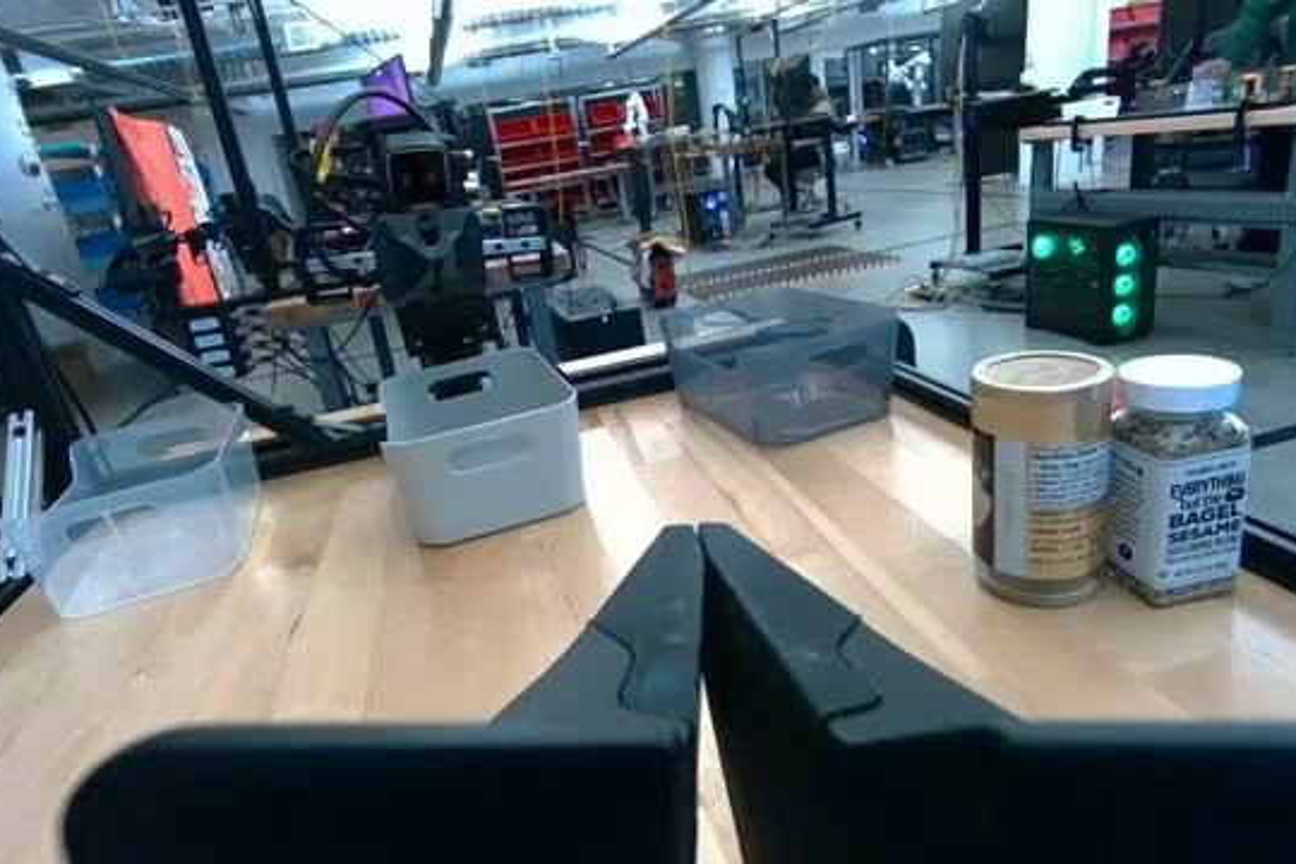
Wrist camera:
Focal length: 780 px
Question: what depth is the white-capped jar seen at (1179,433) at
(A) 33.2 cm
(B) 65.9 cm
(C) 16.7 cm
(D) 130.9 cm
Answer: A

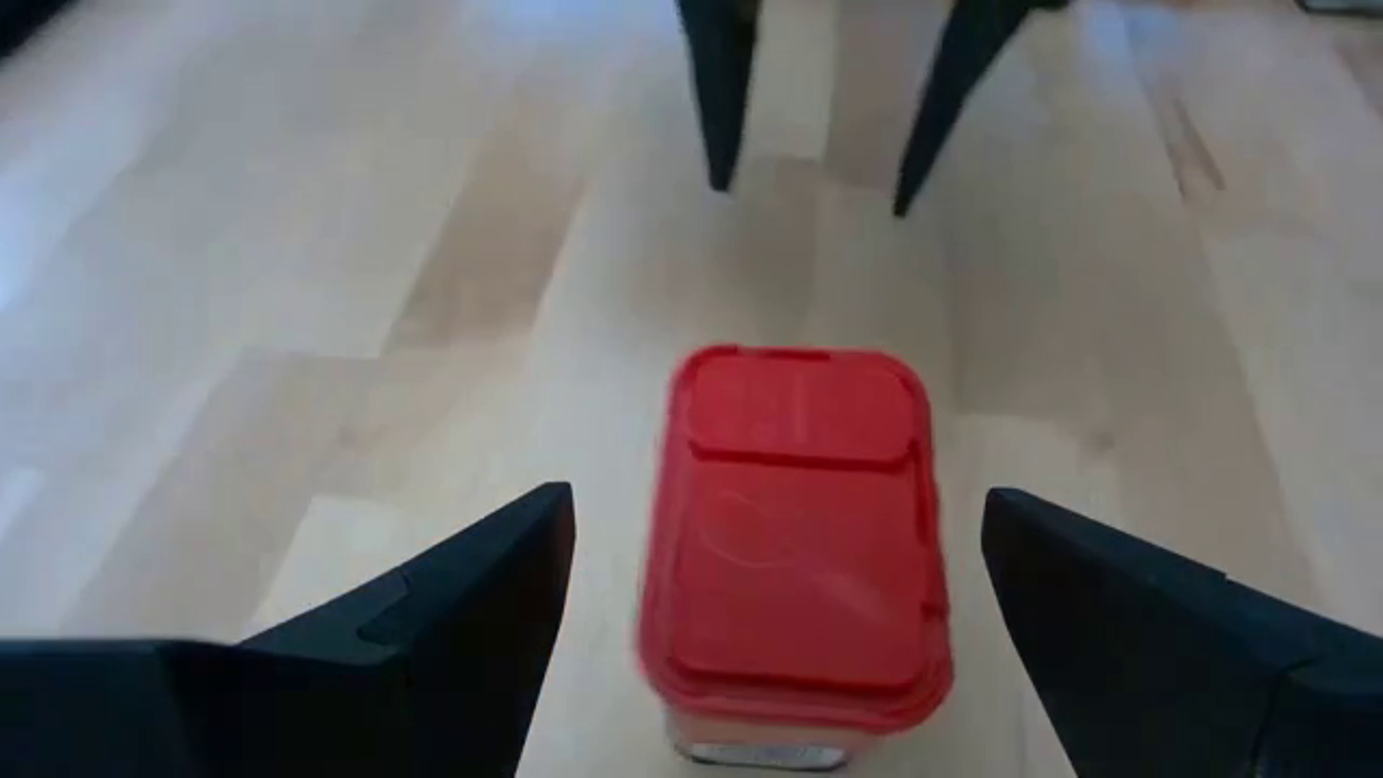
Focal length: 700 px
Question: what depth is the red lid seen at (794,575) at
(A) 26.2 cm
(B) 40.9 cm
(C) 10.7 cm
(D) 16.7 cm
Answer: C

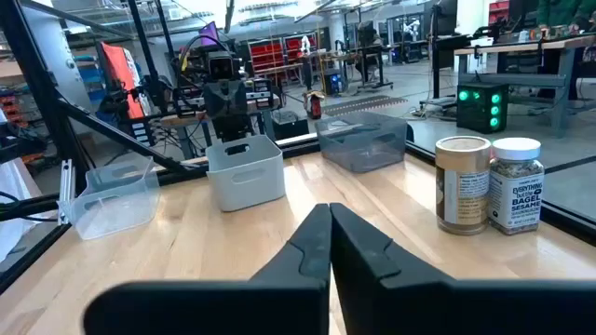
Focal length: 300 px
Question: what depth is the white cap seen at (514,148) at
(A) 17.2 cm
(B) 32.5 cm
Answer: B

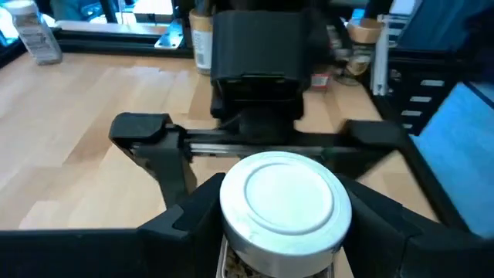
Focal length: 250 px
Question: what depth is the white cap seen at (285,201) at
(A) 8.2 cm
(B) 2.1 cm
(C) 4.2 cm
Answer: A

